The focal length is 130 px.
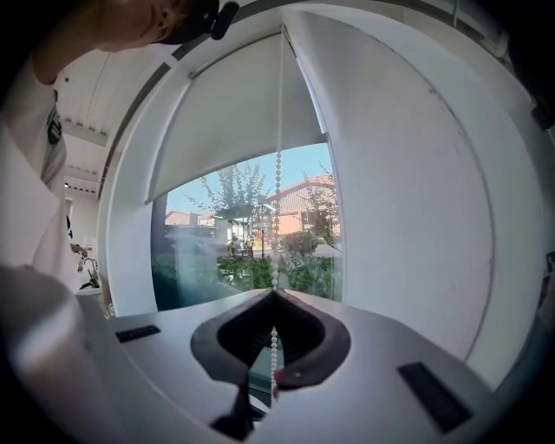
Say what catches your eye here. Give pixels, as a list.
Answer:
- blind (233,114)

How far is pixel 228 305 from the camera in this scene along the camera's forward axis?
0.232 feet
